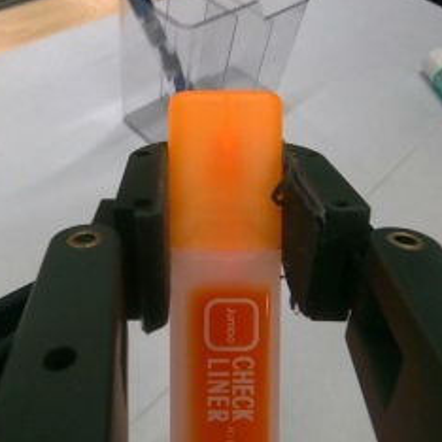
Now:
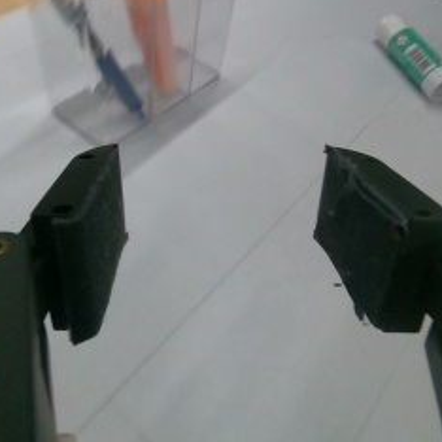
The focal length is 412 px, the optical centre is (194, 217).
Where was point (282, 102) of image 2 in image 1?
[331, 126]
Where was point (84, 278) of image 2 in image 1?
on the gripper
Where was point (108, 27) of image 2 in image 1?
[191, 52]
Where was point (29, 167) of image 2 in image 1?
[101, 169]
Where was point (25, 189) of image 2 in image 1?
[98, 189]
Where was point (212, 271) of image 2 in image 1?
hidden
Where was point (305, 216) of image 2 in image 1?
hidden
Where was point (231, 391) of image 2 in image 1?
[279, 386]
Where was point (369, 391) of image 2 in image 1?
hidden
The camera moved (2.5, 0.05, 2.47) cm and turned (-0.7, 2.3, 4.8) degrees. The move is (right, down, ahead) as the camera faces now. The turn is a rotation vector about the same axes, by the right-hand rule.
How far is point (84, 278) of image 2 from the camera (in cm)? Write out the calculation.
Match in image 1: it moves with the camera, so can't triangulate
Depth by eye ≈ 8.4 cm
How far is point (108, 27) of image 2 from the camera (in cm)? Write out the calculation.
Match in image 1: (191, 52)
Lens distortion: small
With the camera's turn undone = (191, 52) rotated by (0.7, -2.3, -4.8) degrees = (160, 47)
Disparity in x = 160 − 108 = 52 px
Pixels from centre = 160 − 194 = -34 px
Depth = (focal length × move right − pixels from centre × move ahead) ÷ disparity = (412 × 2.5 − (-34) × 2.47) ÷ 52 = (1030 − (-83.98)) ÷ 52 = 1113.98 ÷ 52 = 21.4 cm
